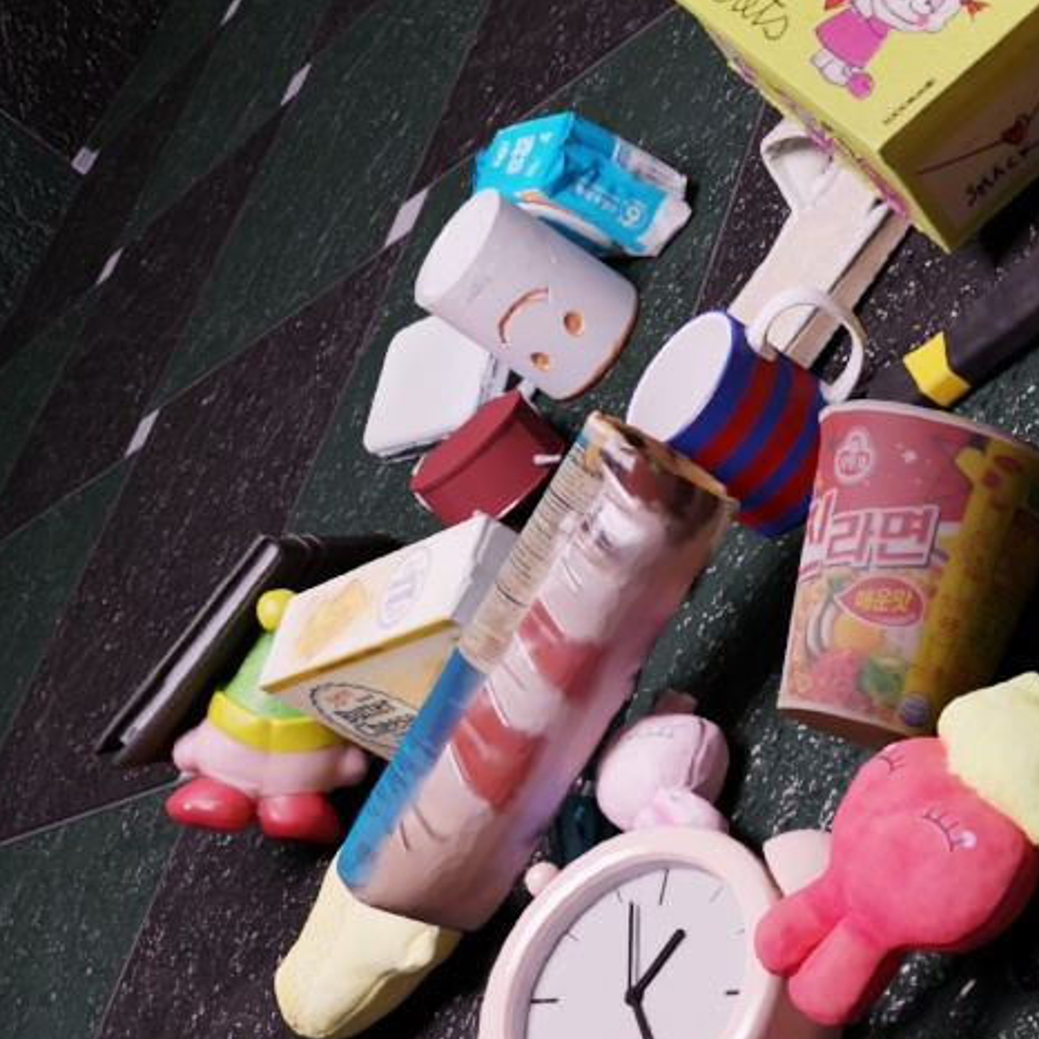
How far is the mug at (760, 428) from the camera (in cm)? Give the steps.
Edges: (829, 294), (740, 524)
Physical size: about 11.1 cm
Size in pixels = sqrt((829 - 740)^2 + (524 - 294)^2) = 247 px
Focal length: about 2050 px
Distance = focal length * physical size / size in pixels = 2050 * 11.1 / 247 = 92.1 cm
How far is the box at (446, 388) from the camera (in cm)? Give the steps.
Edges: (364, 448), (487, 350)
Physical size: about 10.2 cm
Size in pixels = sqrt((487 - 364)^2 + (448 - 350)^2) = 157 px
Distance = focal length * physical size / size in pixels = 2050 * 10.2 / 157 = 133.2 cm
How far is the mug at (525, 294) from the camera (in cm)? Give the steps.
Edges: (438, 234), (616, 359)
Physical size: about 12.7 cm
Size in pixels = sqrt((616 - 438)^2 + (359 - 234)^2) = 218 px
Distance = focal length * physical size / size in pixels = 2050 * 12.7 / 218 = 119.4 cm
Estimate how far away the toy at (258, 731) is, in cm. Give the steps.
Edges: (279, 588), (279, 838)
Physical size: about 13.9 cm
Size in pixels = 838 - 588 = 250 px
Distance = focal length * physical size / size in pixels = 2050 * 13.9 / 250 = 114.0 cm
